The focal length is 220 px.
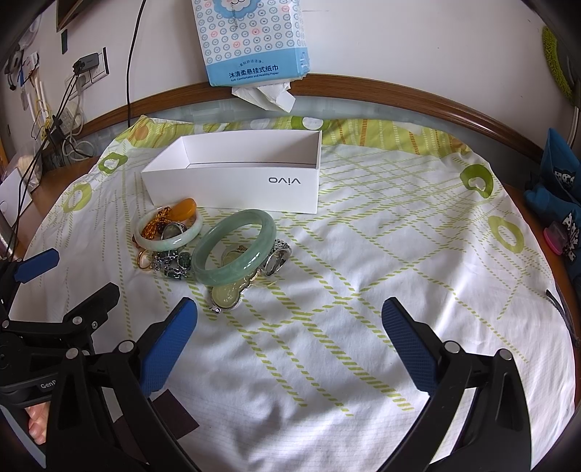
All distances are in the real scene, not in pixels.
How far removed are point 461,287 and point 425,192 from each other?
134 millimetres

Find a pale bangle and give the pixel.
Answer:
(168, 231)

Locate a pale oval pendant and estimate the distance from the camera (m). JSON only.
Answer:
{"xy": [227, 294], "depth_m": 0.145}

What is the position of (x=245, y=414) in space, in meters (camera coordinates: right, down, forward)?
(-0.023, 0.094, 0.090)

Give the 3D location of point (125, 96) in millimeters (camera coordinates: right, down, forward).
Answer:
(-402, -347, 355)

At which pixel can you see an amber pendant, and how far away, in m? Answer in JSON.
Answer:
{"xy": [183, 209], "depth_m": 0.189}

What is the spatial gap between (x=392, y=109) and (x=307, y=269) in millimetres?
333

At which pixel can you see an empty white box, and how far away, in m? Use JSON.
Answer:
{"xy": [236, 189], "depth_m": 0.192}

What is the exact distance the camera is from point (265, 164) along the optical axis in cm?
26.5

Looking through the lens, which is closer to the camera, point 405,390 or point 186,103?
point 405,390

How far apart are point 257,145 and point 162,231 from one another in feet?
0.493

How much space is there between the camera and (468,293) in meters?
0.128

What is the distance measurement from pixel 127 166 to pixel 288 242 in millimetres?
335

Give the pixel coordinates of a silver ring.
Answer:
(278, 256)

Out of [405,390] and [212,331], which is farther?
[212,331]

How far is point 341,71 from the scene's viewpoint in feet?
0.969

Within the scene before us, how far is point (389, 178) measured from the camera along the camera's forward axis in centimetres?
24.7

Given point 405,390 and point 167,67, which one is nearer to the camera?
point 405,390

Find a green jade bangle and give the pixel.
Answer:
(234, 251)

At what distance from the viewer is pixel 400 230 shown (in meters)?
0.184

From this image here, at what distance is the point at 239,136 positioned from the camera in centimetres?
24.6

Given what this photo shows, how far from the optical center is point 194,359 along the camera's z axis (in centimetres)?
11.2

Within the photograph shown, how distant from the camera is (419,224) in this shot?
0.619 ft
